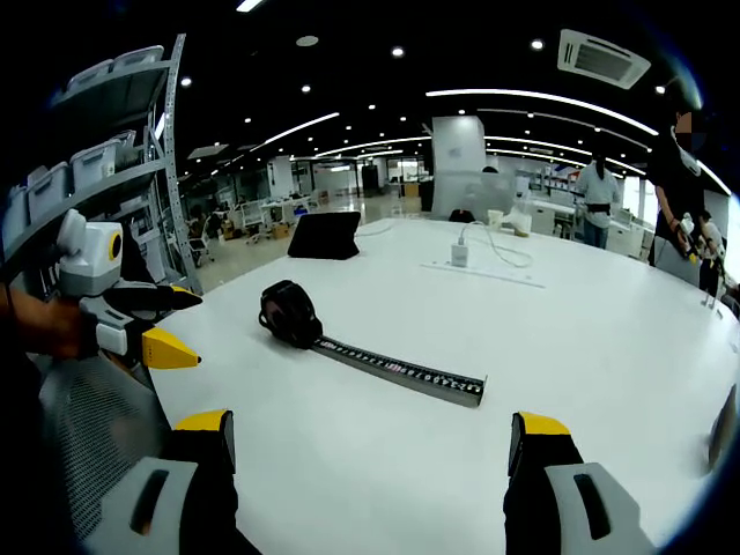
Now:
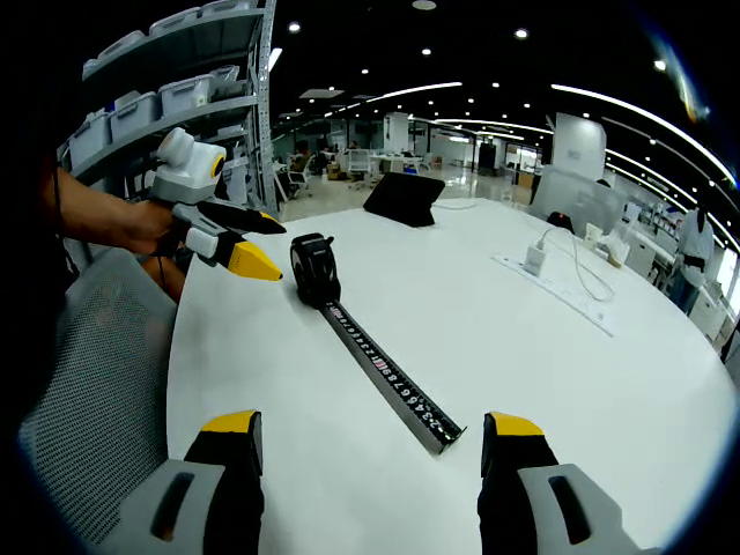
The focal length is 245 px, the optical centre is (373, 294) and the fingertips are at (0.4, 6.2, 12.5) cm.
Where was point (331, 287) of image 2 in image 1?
[313, 325]
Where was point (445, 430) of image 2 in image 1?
[473, 386]
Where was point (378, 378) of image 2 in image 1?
[400, 378]
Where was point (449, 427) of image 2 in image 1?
[474, 383]
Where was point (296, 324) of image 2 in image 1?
[296, 367]
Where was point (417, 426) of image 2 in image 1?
[450, 394]
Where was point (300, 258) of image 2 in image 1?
[278, 305]
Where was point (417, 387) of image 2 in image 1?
[434, 370]
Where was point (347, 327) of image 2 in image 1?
[346, 353]
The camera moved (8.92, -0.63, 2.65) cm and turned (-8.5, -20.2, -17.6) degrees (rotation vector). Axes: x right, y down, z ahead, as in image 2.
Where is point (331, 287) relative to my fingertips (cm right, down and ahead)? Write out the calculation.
Match in image 1: (313, 325)
Lens distortion: small
With the camera's turn undone = (313, 325) rotated by (8.5, 20.2, 17.6) degrees = (399, 282)
Shift in x = 399 - 331 = 68 px
Pixels from centre = 399 - 373 = 26 px
Depth = (focal length * move right - pixels from centre * move ahead) / shift = (245 * 8.92 - 26 * 2.65) / 68 = (2185.4 - 68.9) / 68 = 2116.5 / 68 = 31.1 cm
Right of the camera = (x - centre x) * depth / focal length = (331 - 373) * 31.1 / 245 = -5.3 cm
Down from the camera = (y - centre y) * depth / focal length = (287 - 294) * 31.1 / 245 = -0.9 cm
Offset = (right, down, depth) - fingertips = (-5.3, -0.9, 31.1) - (0.4, 6.2, 12.5) = (-5.7, -7.1, 18.6) cm
Between the fingers? no
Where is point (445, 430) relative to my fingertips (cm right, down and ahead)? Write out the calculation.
Match in image 1: (473, 386)
Lens distortion: large, but it mostly cancels out here
With the camera's turn undone = (473, 386) rotated by (8.5, 20.2, 17.6) degrees = (548, 405)
Shift in x = 548 - 445 = 103 px
Pixels from centre = 548 - 373 = 175 px
Depth = (focal length * move right - pixels from centre * move ahead) / shift = (245 * 8.92 - 175 * 2.65) / 103 = (2185.4 - 463.75) / 103 = 1721.65 / 103 = 16.7 cm
Right of the camera ~ 5.8 cm
Down from the camera ~ 10.7 cm
Offset = (right, down, depth) - fingertips = (5.8, 10.7, 16.7) - (0.4, 6.2, 12.5) = (5.4, 4.5, 4.2) cm
Between the fingers? no
